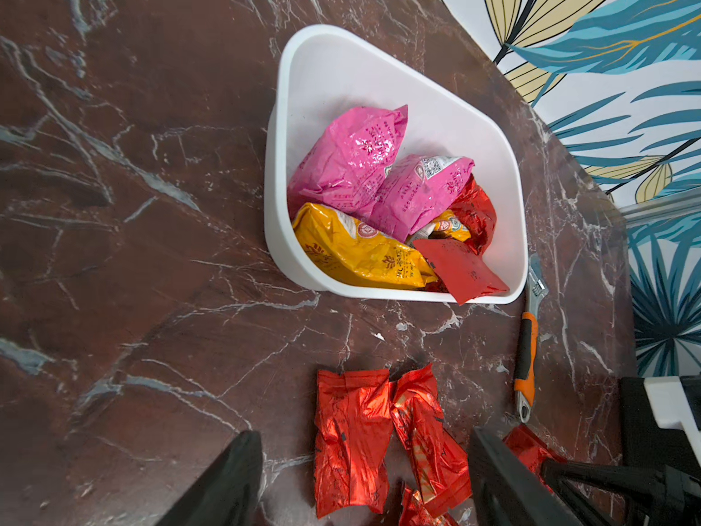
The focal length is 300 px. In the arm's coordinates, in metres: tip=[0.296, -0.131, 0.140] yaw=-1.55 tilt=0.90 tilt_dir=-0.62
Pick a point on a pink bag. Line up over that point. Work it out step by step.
Pink bag: pixel (339, 176)
Going straight down, the gripper lands at: (245, 389)
Error right in the image ≈ 0.032 m
Error up in the image ≈ 0.124 m
Image right, in the arm's axes = (cos(yaw), sin(yaw)) = (cos(-1.55), sin(-1.55)) = (0.021, -1.000)
Image up, in the arm's axes = (-sin(yaw), cos(yaw)) = (1.000, 0.021)
Move = error right × image right + error up × image up = 0.032 × (0.021, -1.000) + 0.124 × (1.000, 0.021) = (0.125, -0.029) m
Goal = tip + move = (0.296, -0.131) + (0.125, -0.029) = (0.421, -0.160) m
Distance to move = √(0.125² + (-0.029)²) = 0.128 m
Already lined up (within 0.02 m)? 0.128 ≥ 0.02, so no
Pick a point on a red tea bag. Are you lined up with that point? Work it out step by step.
Red tea bag: pixel (354, 422)
Going straight down, the gripper lands at: (245, 389)
Error right in the image ≈ 0.066 m
Error up in the image ≈ -0.022 m
Image right, in the arm's axes = (cos(yaw), sin(yaw)) = (cos(-1.55), sin(-1.55)) = (0.021, -1.000)
Image up, in the arm's axes = (-sin(yaw), cos(yaw)) = (1.000, 0.021)
Move = error right × image right + error up × image up = 0.066 × (0.021, -1.000) + (-0.022) × (1.000, 0.021) = (-0.021, -0.066) m
Goal = tip + move = (0.296, -0.131) + (-0.021, -0.066) = (0.275, -0.197) m
Distance to move = √((-0.021)² + (-0.066)²) = 0.069 m
Lined up (within 0.02 m)? 0.069 ≥ 0.02, so no
